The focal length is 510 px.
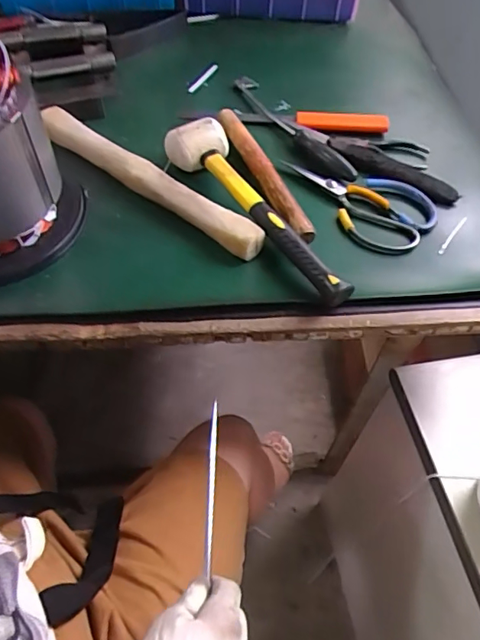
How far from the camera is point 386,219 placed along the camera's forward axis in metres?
0.588

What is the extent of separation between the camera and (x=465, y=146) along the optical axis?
2.279 feet

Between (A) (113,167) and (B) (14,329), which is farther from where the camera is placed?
(A) (113,167)

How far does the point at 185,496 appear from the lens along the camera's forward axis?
23.21 inches

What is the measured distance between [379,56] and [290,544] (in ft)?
3.197

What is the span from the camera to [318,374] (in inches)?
54.58

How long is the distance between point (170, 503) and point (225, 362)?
846 millimetres

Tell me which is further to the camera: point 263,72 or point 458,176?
point 263,72

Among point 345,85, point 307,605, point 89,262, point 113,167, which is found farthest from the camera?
point 307,605

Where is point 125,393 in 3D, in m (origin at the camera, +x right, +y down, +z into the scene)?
(-0.302, 0.195, 1.350)

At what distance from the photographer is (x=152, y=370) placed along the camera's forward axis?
139.3cm

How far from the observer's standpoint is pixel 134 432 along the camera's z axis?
130.4 centimetres

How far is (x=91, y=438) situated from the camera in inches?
49.83

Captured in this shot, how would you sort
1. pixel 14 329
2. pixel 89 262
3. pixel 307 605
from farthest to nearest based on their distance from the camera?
pixel 307 605
pixel 89 262
pixel 14 329

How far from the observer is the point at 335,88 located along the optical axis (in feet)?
2.806

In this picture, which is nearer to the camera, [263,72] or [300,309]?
[300,309]

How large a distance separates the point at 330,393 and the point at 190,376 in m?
0.381

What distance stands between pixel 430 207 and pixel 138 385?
3.157 feet

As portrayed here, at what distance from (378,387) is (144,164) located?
1.695 feet

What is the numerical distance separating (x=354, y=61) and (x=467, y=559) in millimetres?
743

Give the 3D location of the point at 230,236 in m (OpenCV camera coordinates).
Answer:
(-0.010, -0.087, 0.529)

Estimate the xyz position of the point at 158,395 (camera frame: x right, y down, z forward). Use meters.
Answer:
(-0.217, 0.203, 1.362)

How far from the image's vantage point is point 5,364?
1.294 metres
